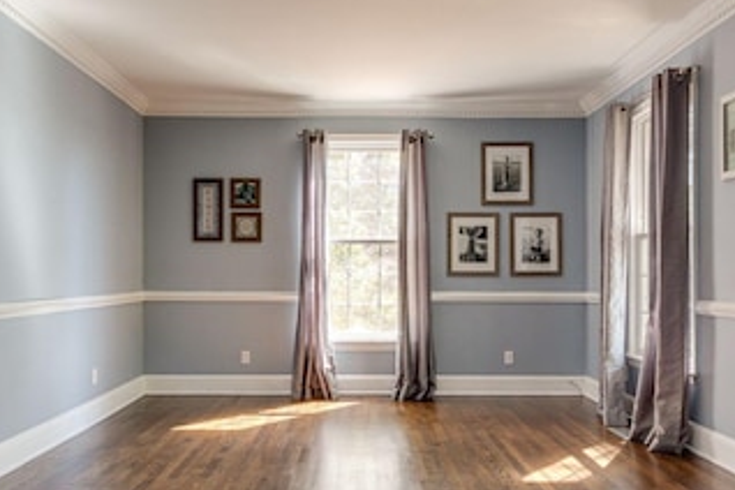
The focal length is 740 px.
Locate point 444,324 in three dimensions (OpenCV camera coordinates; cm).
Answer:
(70, 72, 662)

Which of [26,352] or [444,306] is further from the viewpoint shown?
[444,306]

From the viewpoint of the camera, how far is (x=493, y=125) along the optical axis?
667 cm

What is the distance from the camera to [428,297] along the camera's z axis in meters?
6.50

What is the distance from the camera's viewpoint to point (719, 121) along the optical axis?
416cm

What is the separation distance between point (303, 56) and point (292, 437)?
261 centimetres

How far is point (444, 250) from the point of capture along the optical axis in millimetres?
6641

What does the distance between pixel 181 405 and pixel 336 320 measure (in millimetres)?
1554

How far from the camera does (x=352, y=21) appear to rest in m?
4.48

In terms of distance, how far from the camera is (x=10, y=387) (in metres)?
4.08

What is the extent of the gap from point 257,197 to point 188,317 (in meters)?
1.25

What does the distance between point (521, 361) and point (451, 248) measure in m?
1.20

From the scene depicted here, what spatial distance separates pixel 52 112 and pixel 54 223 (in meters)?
0.70

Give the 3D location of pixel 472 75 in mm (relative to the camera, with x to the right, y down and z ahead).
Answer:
(808, -1297, 5717)

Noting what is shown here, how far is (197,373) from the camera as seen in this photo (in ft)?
21.7

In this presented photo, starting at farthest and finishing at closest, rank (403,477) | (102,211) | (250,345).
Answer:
(250,345), (102,211), (403,477)

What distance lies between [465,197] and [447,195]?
0.17 m

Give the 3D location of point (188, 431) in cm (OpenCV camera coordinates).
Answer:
(-124, 130, 509)

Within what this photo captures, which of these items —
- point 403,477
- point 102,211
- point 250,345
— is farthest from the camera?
point 250,345

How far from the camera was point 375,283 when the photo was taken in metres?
6.73

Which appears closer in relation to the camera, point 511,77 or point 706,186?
point 706,186

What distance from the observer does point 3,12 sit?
4053 millimetres

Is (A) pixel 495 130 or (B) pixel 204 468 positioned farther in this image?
(A) pixel 495 130
